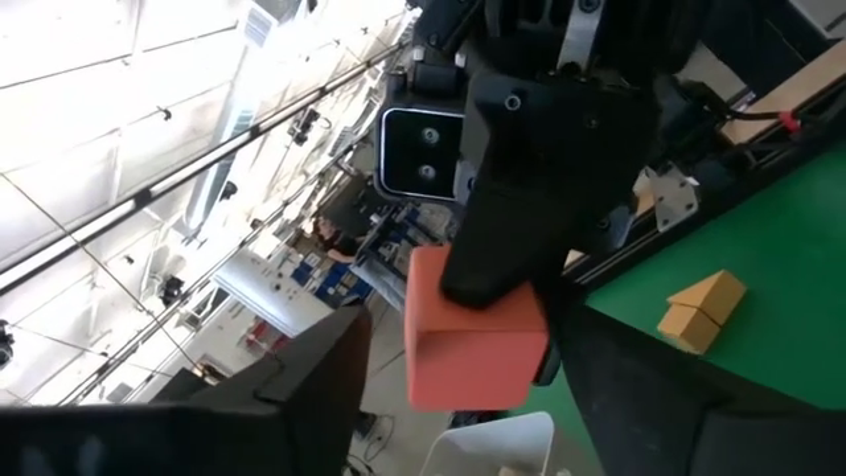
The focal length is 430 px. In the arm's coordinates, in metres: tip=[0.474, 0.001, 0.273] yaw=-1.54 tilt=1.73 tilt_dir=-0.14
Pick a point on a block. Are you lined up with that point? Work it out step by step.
Block: at (471, 347)
Spot straight below the gripper: (466, 316)
Gap right in the image ≈ -0.002 m
Gap up in the image ≈ -0.014 m
Image right, in the arm's axes = (cos(yaw), sin(yaw)) = (cos(-1.54), sin(-1.54)) = (0.031, -1.000)
Image up, in the arm's axes = (-sin(yaw), cos(yaw)) = (1.000, 0.031)
Move = gap right * image right + gap up * image up = -0.002 * (0.031, -1.000) + (-0.014) * (1.000, 0.031) = (-0.014, 0.002) m
New position = tip + move = (0.474, 0.001) + (-0.014, 0.002) = (0.460, 0.003) m
Length of the move = sqrt((-0.014)^2 + 0.002^2) = 0.014 m
Lined up (within 0.02 m)? 0.014 < 0.02, so yes
